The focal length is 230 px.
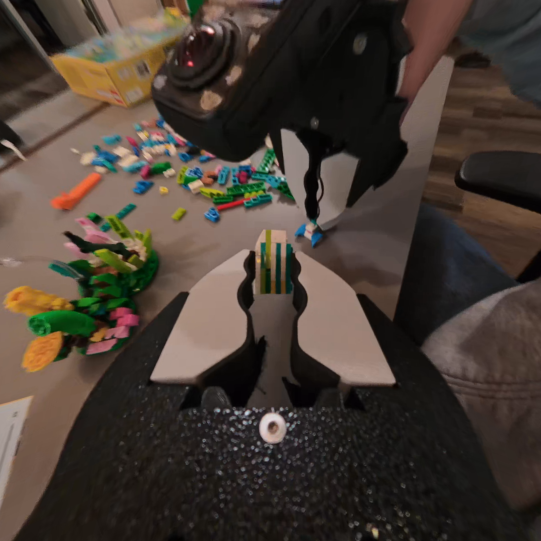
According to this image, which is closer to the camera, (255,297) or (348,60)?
(348,60)

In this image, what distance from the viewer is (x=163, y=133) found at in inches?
14.68

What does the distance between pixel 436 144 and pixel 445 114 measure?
0.390m

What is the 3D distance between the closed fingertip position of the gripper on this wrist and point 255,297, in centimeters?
6.9

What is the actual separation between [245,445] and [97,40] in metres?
0.760

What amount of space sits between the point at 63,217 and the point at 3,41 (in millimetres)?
5048

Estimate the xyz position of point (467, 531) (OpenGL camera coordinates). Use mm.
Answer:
(32, -43, -37)

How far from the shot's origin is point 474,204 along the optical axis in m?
1.143

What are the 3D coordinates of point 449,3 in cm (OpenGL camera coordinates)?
(8.6, 12.9, -10.9)

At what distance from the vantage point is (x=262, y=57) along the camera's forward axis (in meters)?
0.068

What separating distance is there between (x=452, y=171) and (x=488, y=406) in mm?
1576

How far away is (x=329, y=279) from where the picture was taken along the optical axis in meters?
0.103

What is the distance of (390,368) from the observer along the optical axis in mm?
66

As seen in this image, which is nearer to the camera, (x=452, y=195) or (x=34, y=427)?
(x=34, y=427)

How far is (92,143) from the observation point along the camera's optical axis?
37.8cm

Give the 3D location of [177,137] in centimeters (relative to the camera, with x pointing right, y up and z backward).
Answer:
(-14.1, 20.3, -34.6)

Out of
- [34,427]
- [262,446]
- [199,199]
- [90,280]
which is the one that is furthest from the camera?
[199,199]

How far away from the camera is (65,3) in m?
2.923

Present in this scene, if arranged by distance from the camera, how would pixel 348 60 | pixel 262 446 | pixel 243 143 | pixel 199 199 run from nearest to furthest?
pixel 262 446
pixel 243 143
pixel 348 60
pixel 199 199

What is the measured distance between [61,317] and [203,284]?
0.127 m

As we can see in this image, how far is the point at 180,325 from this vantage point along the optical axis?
0.079 m

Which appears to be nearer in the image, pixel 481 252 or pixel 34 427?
pixel 34 427

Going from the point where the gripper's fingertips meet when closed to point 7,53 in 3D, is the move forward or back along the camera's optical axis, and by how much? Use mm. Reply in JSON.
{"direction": "forward", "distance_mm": 2992}

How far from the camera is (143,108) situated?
43.2 cm

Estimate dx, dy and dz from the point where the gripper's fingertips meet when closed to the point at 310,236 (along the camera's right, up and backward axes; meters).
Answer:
(0.039, 0.024, -0.082)

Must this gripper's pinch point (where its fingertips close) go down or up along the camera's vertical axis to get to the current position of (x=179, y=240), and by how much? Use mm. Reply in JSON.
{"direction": "up", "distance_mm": 24}
